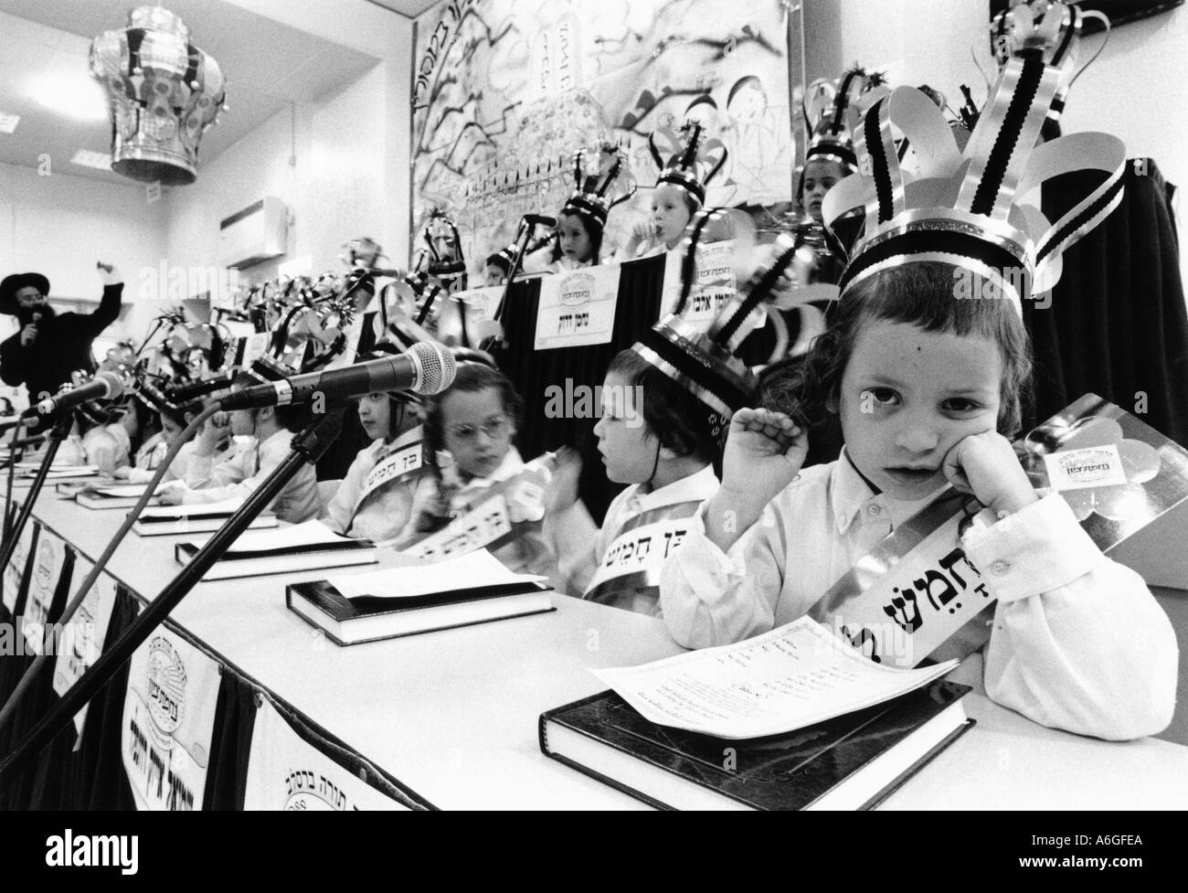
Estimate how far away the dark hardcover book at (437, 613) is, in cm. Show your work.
Edge pixels: (286, 606), (556, 608)
Physical size across the line of sight ≈ 35.4 cm
Size in pixels = sqrt((556 - 286)^2 + (608 - 606)^2) = 270 px
Focal length ≈ 710 px
Depth = focal length * physical size / size in pixels = 710 * 35.4 / 270 = 93.1 cm
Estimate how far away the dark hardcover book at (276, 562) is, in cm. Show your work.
Edge pixels: (177, 562), (378, 558)
Physical size across the line of sight ≈ 38.0 cm
Size in pixels = sqrt((378 - 177)^2 + (562 - 558)^2) = 201 px
Depth = focal length * physical size / size in pixels = 710 * 38.0 / 201 = 134.2 cm
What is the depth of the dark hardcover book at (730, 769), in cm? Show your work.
Edge pixels: (538, 734), (973, 723)
Physical size across the line of sight ≈ 30.4 cm
Size in pixels = sqrt((973 - 538)^2 + (734 - 723)^2) = 435 px
Depth = focal length * physical size / size in pixels = 710 * 30.4 / 435 = 49.6 cm
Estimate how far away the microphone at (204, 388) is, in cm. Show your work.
Edge pixels: (167, 400), (234, 374)
Physical size across the line of sight ≈ 8.2 cm
Size in pixels = sqrt((234 - 167)^2 + (400 - 374)^2) = 72 px
Depth = focal length * physical size / size in pixels = 710 * 8.2 / 72 = 80.9 cm
